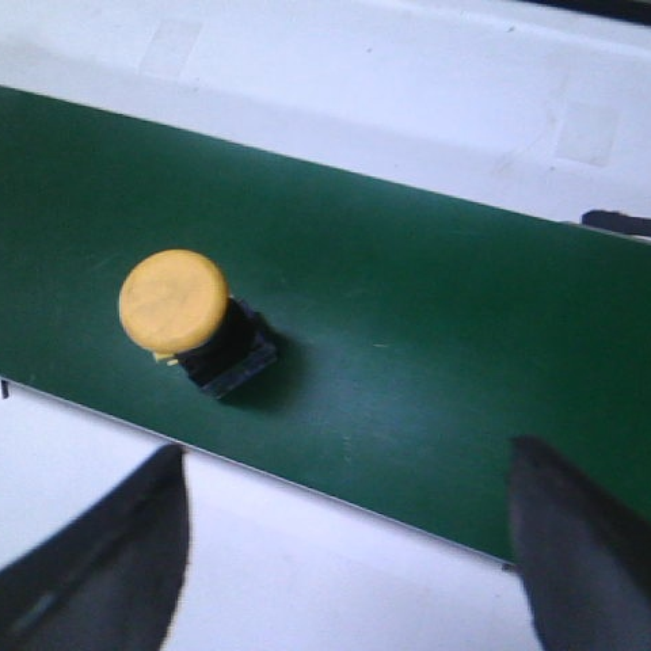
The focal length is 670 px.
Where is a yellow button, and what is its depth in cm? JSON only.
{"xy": [175, 292], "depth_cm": 22.8}
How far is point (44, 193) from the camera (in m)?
0.333
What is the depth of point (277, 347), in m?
0.294
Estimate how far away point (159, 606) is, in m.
0.096
